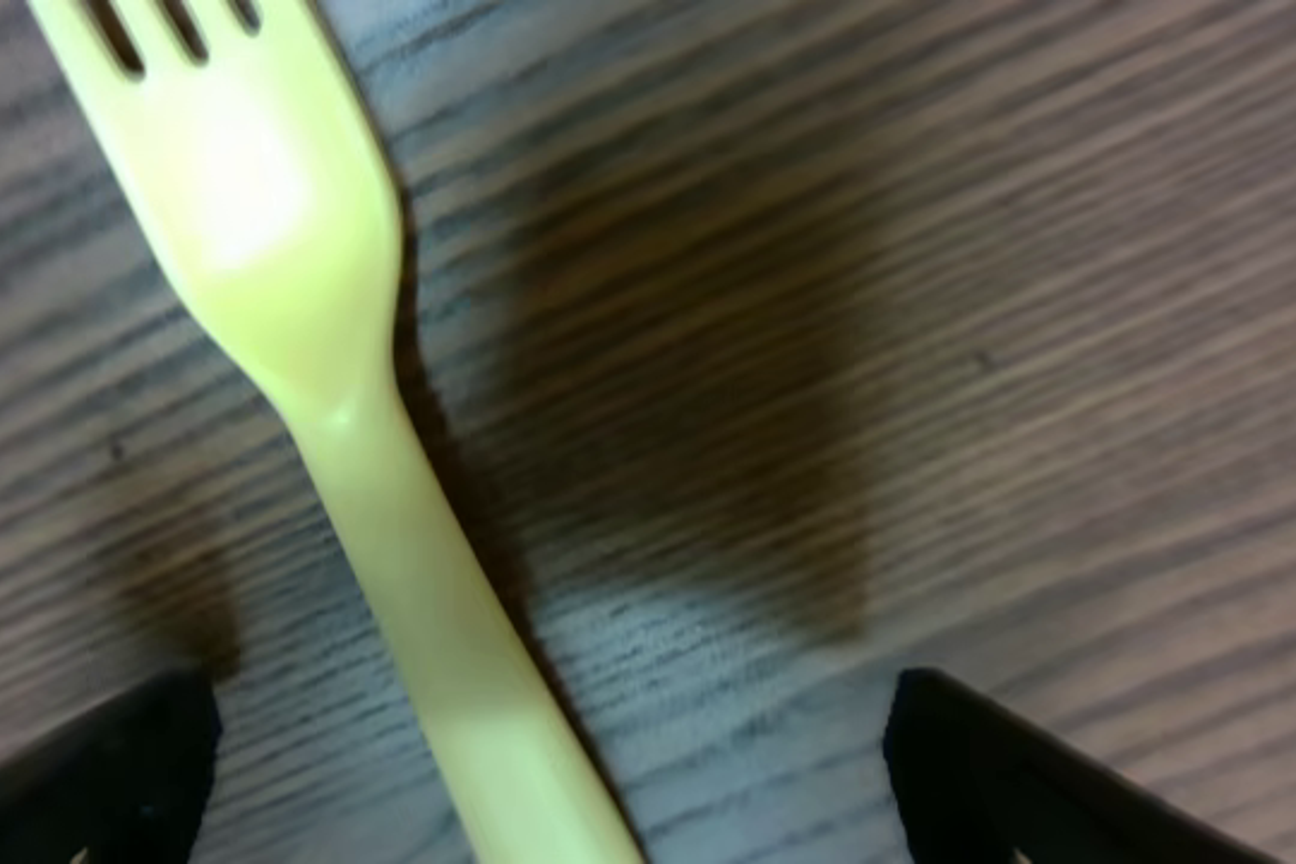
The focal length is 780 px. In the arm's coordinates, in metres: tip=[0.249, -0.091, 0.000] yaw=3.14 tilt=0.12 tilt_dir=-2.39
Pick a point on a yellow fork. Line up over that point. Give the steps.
Yellow fork: pixel (229, 123)
Where the gripper would land: (537, 707)
Offset right in the image ≈ -0.030 m
Offset up in the image ≈ 0.067 m
Image right, in the arm's axes = (cos(yaw), sin(yaw)) = (cos(3.14), sin(3.14)) = (-1.000, 0.002)
Image up, in the arm's axes = (-sin(yaw), cos(yaw)) = (-0.002, -1.000)
Move = offset right · image right + offset up · image up = -0.030 · (-1.000, 0.002) + 0.067 · (-0.002, -1.000) = (0.030, -0.067) m
Target = tip + move = (0.249, -0.091) + (0.030, -0.067) = (0.279, -0.158) m
Distance to move = √(0.030² + (-0.067)²) = 0.073 m
Lined up to begin with (within 0.02 m)? 0.073 ≥ 0.02, so no
